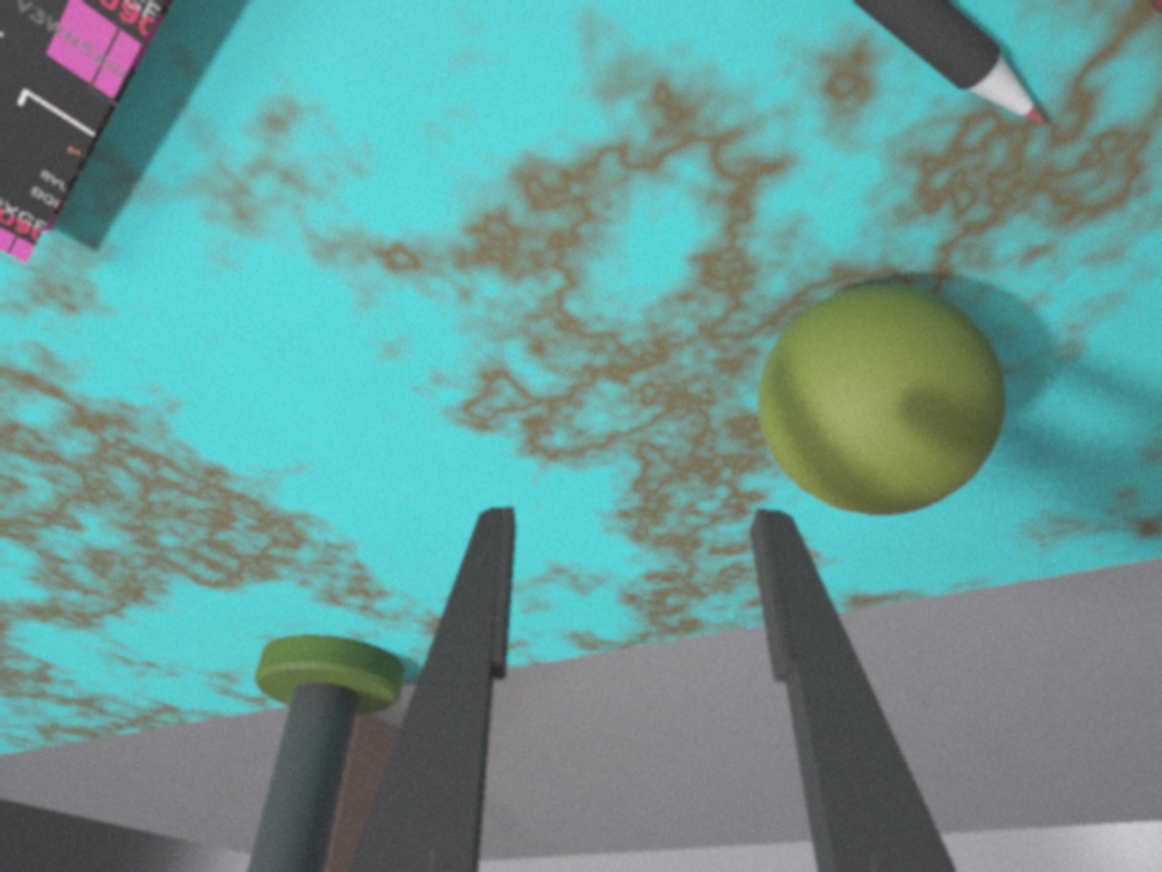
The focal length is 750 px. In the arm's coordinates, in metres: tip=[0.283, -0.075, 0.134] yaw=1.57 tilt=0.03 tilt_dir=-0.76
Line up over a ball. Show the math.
Ball: pixel (881, 400)
Going straight down, the gripper lands at: (626, 168)
Error right in the image: about 0.065 m
Error up in the image: about -0.029 m
Image right, in the arm's axes = (cos(yaw), sin(yaw)) = (cos(1.57), sin(1.57)) = (0.001, 1.000)
Image up, in the arm's axes = (-sin(yaw), cos(yaw)) = (-1.000, 0.001)
Move = error right * image right + error up * image up = 0.065 * (0.001, 1.000) + (-0.029) * (-1.000, 0.001) = (0.029, 0.065) m
Goal = tip + move = (0.283, -0.075) + (0.029, 0.065) = (0.312, -0.010) m
Distance to move = sqrt(0.029^2 + 0.065^2) = 0.071 m
Lined up to begin with (within 0.02 m)? 0.071 >= 0.02, so no
